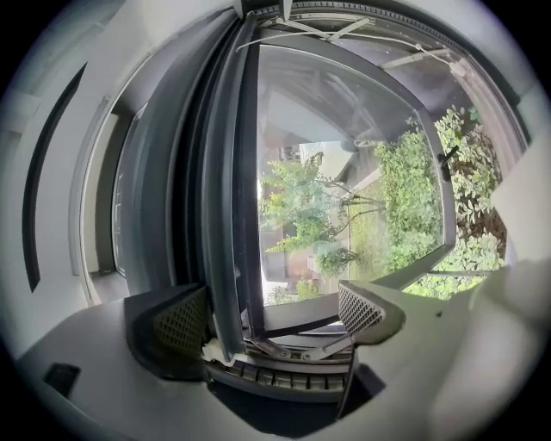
- How far is the spot at pixel (212, 320) from where the picture was taken? [cm]
- 6.6 centimetres.
- Does the spot at pixel (304, 322) appear closer to the camera than the spot at pixel (193, 176) in this picture? Reply YES or NO.
- NO.
- The spot at pixel (210, 267) and the spot at pixel (189, 144): which is further from the camera?
- The spot at pixel (189, 144).
- I need to know if the spot at pixel (178, 133) is closer than 20 centimetres to the camera. Reply YES or NO.
- YES.
- Distance between the spot at pixel (189, 144) and the spot at pixel (193, 176) please
[cm]
- 2.8 centimetres.
- Using depth, how far is the spot at pixel (178, 133) from the spot at pixel (212, 320)? [cm]
- 14.1 centimetres.
- Please tell me the depth of the spot at pixel (210, 292) as seen from the camera. [cm]
- 6.7 centimetres.
